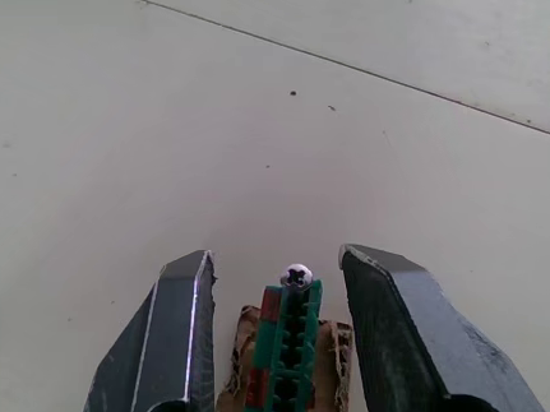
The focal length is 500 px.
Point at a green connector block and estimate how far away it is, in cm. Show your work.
Pixel: (278, 389)
Opposite edges: (247, 398), (309, 405)
Apparent span = √((309 - 247)² + (405 - 398)²) = 62 px
True span ≈ 1.2 cm
Depth = focal length × true span / apparent span = 500 × 1.2 / 62 = 9.7 cm
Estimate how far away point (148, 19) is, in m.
0.172
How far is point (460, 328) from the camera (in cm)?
6.7
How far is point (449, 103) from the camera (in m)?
0.143
